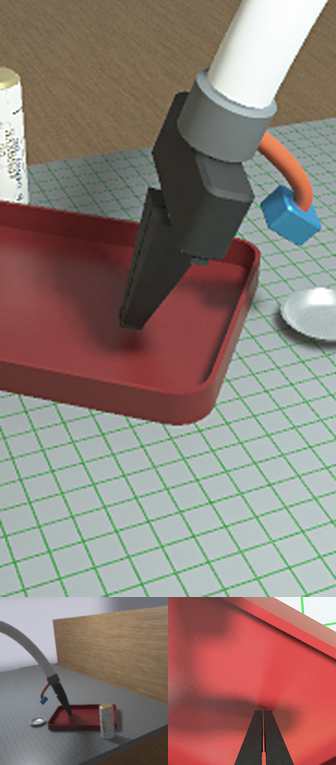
(1) How far does the camera sit from pixel column 196, row 681? A rough figure will do.
Solution: approx. 14 centimeters
(2) Checking: how far is pixel column 264, row 668 from my camera right now? A rough figure will do.
Solution: approx. 11 centimeters
(3) Under 30 centimeters from the camera, the tray near column 247, row 674? (Y/N)
Solution: Y
(4) Depth of pixel column 230, row 732 from the viewer? A rough figure will do.
Solution: approx. 17 centimeters
(5) which is deeper pixel column 217, row 709 or pixel column 295, row 760
Solution: pixel column 295, row 760
